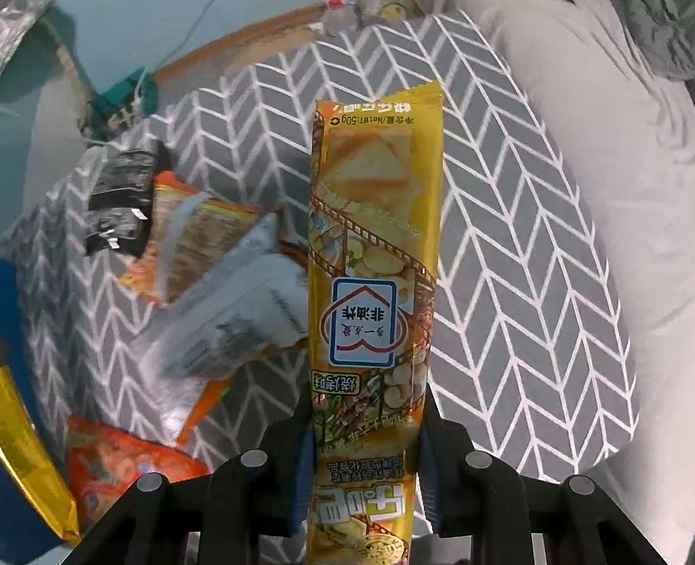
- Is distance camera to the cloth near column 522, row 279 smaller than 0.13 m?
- No
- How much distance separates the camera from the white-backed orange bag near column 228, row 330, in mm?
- About 169 mm
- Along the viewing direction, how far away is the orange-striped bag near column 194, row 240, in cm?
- About 18.9 cm
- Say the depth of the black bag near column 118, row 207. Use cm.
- About 21.5 cm
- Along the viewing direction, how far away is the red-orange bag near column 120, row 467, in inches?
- About 7.9 in
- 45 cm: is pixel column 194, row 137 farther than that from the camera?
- No
